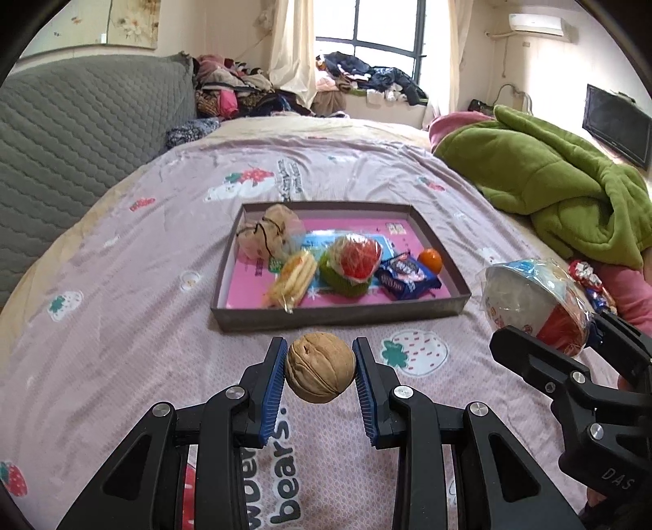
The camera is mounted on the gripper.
Input: Trimming the image from the top edge downward, which of the walnut or the orange located at <431, 258> stays visible longer?
Output: the walnut
Input: Rotate the picture 90 degrees clockwise. Does the orange located at <431, 258> end up above or below the walnut?
Output: below
Input: Suppose the orange located at <431, 258> slid a tiny bit left within the picture. Would its on-screen distance from the walnut grow?
Output: no
Input: A list sorted from nearest to farthest from the camera puts the orange located at <431, 258> before the walnut. Is that order correct or wrong?
Output: wrong
Input: To touch the orange located at <431, 258>, would the camera have to travel farther than the walnut is from it?
Output: yes
